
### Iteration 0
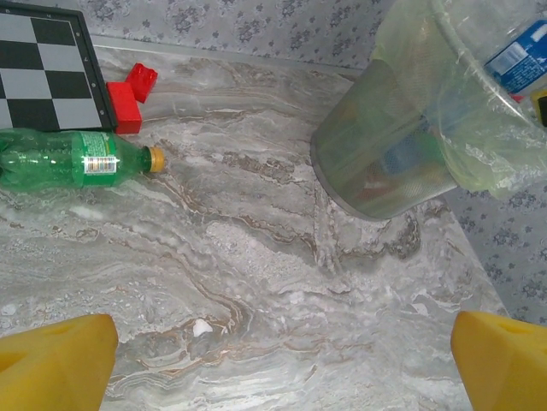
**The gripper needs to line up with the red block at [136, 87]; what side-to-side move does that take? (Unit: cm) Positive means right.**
-19.7


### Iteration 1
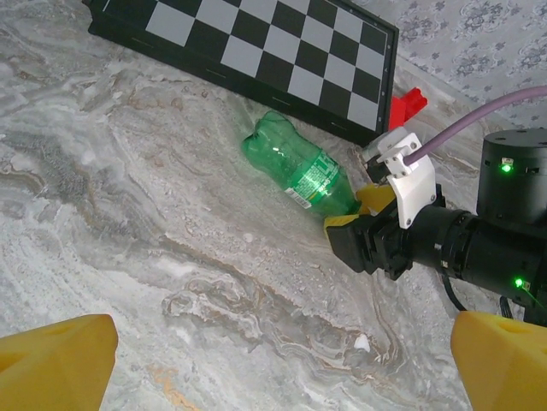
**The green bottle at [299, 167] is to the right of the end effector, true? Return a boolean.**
True

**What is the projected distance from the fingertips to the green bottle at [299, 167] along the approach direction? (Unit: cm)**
26.5

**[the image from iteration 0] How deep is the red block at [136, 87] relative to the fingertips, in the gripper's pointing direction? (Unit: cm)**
40.4


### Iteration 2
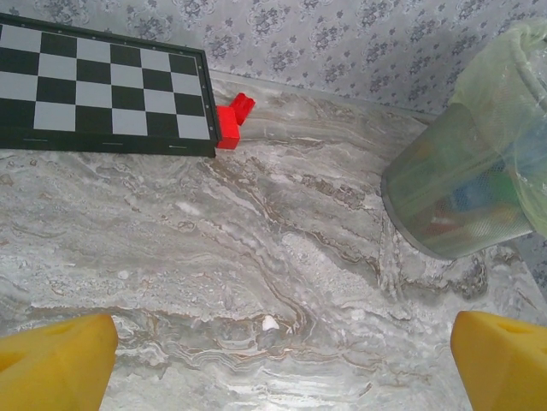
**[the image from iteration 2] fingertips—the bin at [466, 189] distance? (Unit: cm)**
44.9

